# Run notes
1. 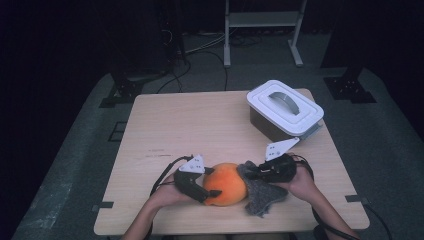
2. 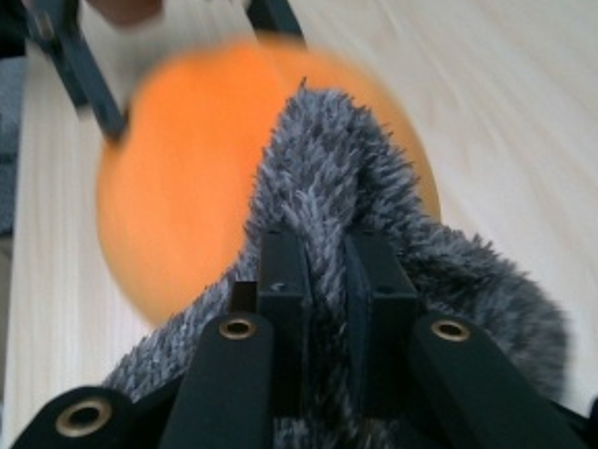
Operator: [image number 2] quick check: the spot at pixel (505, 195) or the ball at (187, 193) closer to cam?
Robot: ball at (187, 193)
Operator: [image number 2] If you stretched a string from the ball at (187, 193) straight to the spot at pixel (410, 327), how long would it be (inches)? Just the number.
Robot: 3.1
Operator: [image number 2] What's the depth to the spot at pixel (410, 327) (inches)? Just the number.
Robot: 2.8
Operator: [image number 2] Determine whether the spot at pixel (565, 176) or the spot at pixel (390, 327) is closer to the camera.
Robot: spot at pixel (390, 327)
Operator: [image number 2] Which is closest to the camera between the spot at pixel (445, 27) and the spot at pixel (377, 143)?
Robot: spot at pixel (377, 143)
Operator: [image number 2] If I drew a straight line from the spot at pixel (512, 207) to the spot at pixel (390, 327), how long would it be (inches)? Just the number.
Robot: 6.9
